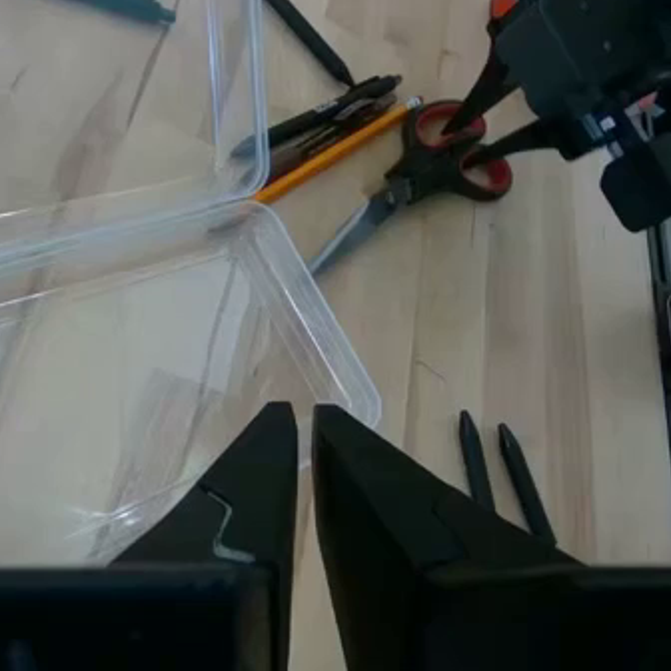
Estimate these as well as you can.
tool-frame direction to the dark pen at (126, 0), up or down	up
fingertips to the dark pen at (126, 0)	31.8cm
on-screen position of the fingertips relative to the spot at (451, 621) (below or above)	above
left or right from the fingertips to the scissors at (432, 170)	right
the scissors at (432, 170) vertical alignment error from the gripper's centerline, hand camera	up 0.7cm
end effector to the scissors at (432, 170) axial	28.9cm
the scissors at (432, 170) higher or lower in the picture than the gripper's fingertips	higher
